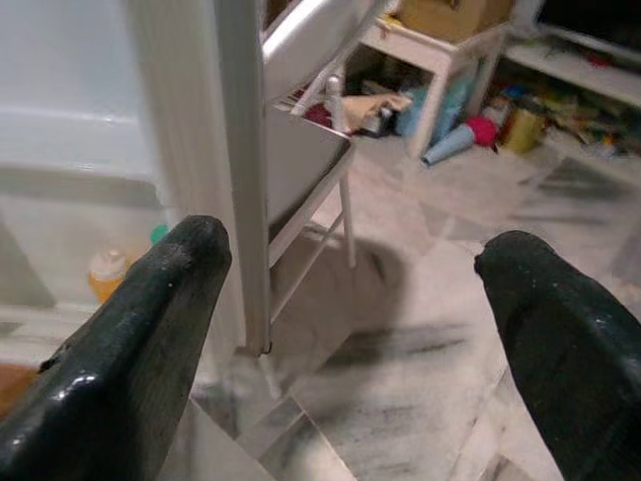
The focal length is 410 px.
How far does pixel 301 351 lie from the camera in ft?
3.063

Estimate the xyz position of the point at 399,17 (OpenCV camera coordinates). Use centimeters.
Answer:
(28.3, -80.0, 145.7)

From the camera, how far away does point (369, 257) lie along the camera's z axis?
3.767ft

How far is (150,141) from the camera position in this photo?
0.906 feet

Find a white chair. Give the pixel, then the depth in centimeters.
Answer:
(320, 158), 76.8 centimeters

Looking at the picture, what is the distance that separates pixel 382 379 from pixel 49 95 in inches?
31.53

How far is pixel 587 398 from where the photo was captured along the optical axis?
66mm

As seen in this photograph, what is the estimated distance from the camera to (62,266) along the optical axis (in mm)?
524

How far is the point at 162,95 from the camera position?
0.260 m

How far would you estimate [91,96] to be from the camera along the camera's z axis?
0.333 m

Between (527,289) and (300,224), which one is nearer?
(527,289)

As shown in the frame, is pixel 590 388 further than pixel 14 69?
No

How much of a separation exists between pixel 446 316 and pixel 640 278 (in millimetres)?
644

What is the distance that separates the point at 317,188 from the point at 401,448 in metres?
0.543

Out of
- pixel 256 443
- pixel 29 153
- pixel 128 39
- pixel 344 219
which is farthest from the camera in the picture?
pixel 344 219

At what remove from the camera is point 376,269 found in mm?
1121

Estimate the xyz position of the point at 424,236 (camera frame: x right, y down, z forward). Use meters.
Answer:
(0.311, -0.013, 1.228)

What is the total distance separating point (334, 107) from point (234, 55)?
55.3cm
